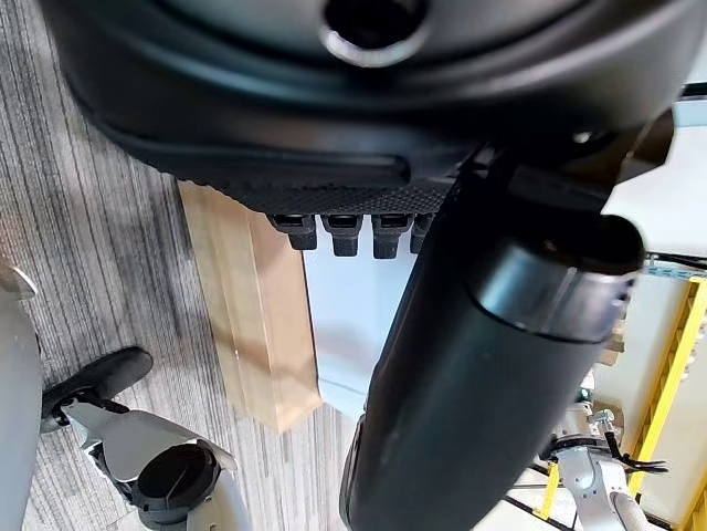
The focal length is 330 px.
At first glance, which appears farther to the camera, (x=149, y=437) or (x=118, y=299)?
(x=118, y=299)

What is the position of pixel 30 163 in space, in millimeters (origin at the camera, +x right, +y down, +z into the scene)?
(-454, -154, 438)

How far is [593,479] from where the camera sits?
387 mm

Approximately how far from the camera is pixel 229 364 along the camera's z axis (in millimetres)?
685

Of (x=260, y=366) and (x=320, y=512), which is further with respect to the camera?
(x=320, y=512)

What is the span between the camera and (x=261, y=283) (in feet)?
1.751

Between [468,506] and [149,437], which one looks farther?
[149,437]

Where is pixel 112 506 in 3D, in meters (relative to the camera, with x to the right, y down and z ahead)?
(-0.480, 0.421, 0.612)

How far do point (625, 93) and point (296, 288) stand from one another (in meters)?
0.576

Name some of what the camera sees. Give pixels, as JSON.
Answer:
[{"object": "plastic box", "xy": [347, 320]}]

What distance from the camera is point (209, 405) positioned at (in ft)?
2.358

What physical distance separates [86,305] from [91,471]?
0.989 feet

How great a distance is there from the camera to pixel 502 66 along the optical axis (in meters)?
0.038

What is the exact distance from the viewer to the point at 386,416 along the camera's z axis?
0.229 ft

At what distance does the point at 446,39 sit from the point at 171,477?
1.393 feet

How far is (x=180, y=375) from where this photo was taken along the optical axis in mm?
656

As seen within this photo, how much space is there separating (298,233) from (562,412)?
0.120 m

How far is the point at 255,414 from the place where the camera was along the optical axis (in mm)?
678
